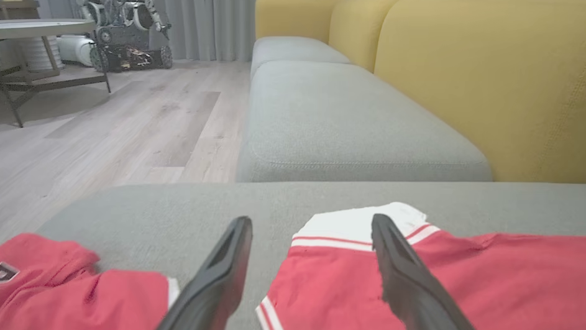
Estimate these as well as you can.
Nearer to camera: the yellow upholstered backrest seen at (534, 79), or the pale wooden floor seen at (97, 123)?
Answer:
The yellow upholstered backrest.
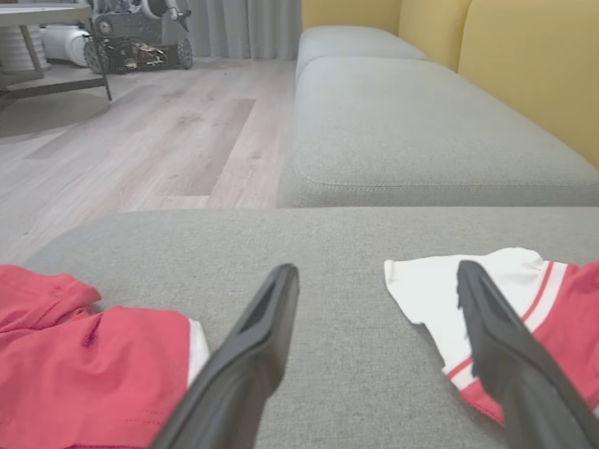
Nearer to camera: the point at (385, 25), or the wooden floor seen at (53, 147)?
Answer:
The wooden floor seen at (53, 147).
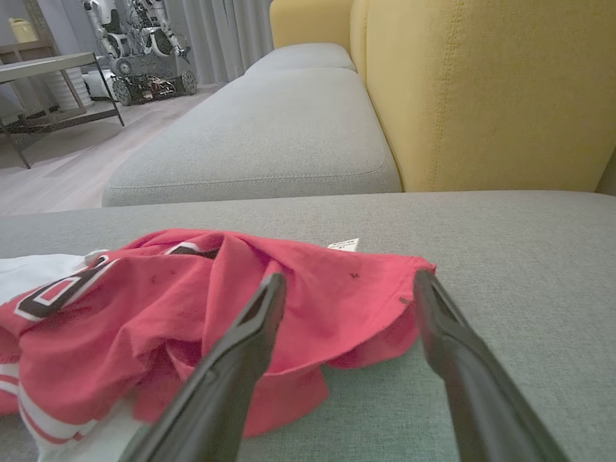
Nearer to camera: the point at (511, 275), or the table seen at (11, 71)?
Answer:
The point at (511, 275).
